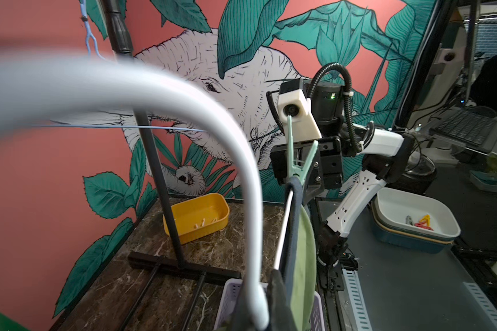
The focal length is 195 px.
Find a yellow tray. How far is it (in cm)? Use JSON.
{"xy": [207, 230], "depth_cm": 74.5}
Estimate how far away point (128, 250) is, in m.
0.70
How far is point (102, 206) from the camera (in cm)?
67.5
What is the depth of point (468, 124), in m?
0.66
